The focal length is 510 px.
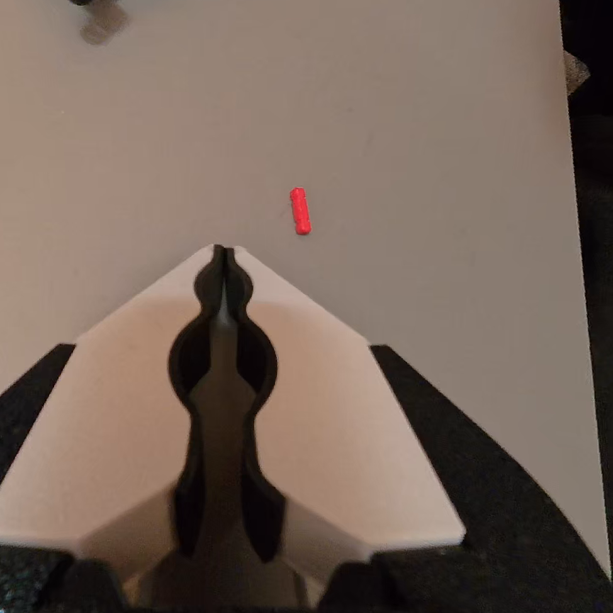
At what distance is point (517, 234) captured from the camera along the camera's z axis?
224mm

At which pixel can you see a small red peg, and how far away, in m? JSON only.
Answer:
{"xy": [300, 211], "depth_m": 0.168}

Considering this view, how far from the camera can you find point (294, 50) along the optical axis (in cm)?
18.9

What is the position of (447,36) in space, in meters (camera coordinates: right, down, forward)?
(0.057, -0.118, 0.234)

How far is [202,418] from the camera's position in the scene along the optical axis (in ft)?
0.459

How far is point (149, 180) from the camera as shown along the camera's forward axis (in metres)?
0.148

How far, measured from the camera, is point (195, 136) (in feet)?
0.524

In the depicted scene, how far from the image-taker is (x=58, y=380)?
0.271 ft

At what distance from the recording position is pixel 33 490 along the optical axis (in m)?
0.065

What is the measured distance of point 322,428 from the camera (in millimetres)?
81
